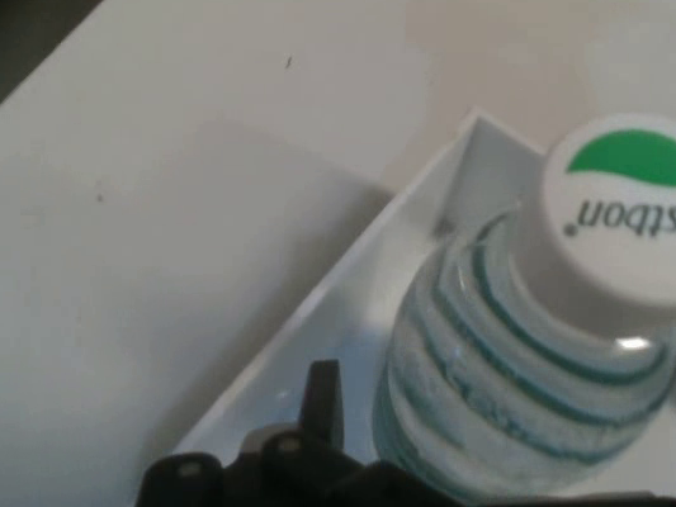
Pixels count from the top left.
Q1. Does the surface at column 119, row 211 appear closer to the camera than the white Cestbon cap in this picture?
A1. No.

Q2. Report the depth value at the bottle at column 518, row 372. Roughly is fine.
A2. 0.14 meters.

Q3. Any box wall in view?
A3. Yes.

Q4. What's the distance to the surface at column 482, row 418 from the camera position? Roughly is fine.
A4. 0.16 meters.

